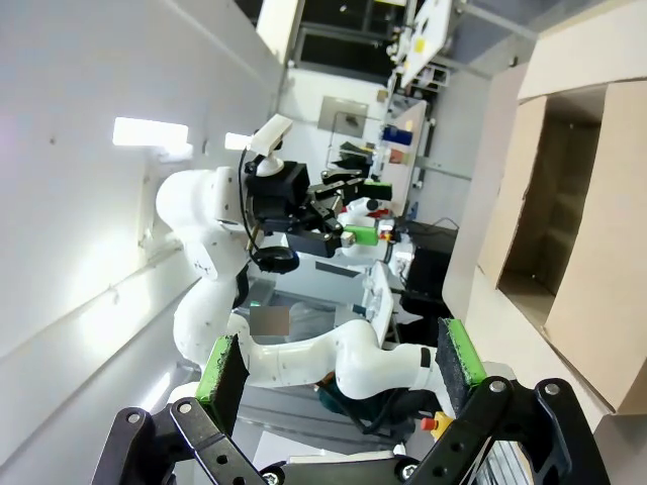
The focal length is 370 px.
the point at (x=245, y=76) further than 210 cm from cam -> Yes
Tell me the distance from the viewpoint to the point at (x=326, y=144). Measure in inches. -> Roughly 224.8 in
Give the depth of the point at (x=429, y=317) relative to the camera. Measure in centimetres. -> Roughly 231.9 cm
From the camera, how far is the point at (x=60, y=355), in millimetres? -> Roughly 1910 mm
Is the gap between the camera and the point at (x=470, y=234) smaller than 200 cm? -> Yes
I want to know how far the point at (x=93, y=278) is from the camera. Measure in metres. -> Roughly 2.206 m
